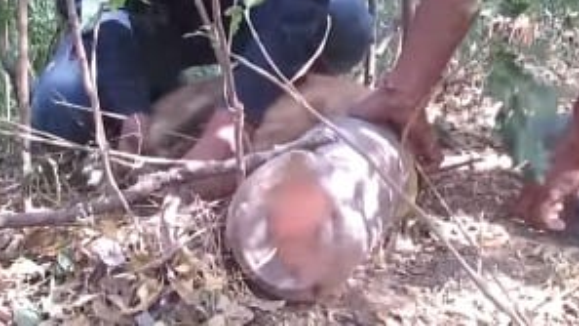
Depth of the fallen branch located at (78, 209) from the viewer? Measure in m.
2.0 m
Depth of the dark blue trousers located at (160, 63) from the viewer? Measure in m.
2.6 m
